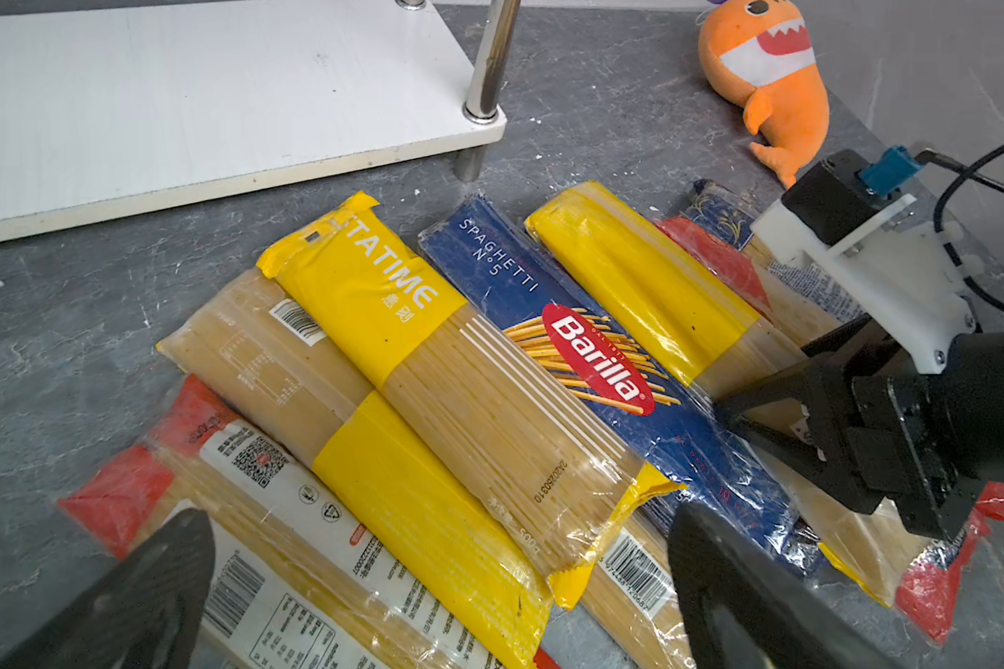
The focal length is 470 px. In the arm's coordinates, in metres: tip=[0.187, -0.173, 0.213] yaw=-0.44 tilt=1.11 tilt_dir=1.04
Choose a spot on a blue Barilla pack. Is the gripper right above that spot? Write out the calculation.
Blue Barilla pack: pixel (521, 289)
Going straight down, the gripper lands at: (376, 603)
Gap right in the image: about 0.079 m
Gap up in the image: about 0.160 m
Image right, in the arm's axes = (cos(yaw), sin(yaw)) = (cos(-0.44), sin(-0.44)) = (0.905, -0.426)
Image up, in the arm's axes = (-sin(yaw), cos(yaw)) = (0.426, 0.905)
Move = gap right * image right + gap up * image up = 0.079 * (0.905, -0.426) + 0.160 * (0.426, 0.905) = (0.140, 0.111) m
Target = tip + move = (0.187, -0.173) + (0.140, 0.111) = (0.327, -0.062) m
Distance to move = sqrt(0.140^2 + 0.111^2) = 0.179 m
Lined up (within 0.02 m)? 0.179 >= 0.02, so no
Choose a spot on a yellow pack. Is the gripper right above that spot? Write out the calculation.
Yellow pack: pixel (535, 456)
Going straight down, the gripper lands at: (376, 603)
Gap right in the image: about 0.078 m
Gap up in the image: about 0.061 m
Image right, in the arm's axes = (cos(yaw), sin(yaw)) = (cos(-0.44), sin(-0.44)) = (0.905, -0.426)
Image up, in the arm's axes = (-sin(yaw), cos(yaw)) = (0.426, 0.905)
Move = gap right * image right + gap up * image up = 0.078 * (0.905, -0.426) + 0.061 * (0.426, 0.905) = (0.097, 0.022) m
Target = tip + move = (0.187, -0.173) + (0.097, 0.022) = (0.284, -0.151) m
Distance to move = sqrt(0.097^2 + 0.022^2) = 0.099 m
Lined up (within 0.02 m)? 0.099 >= 0.02, so no
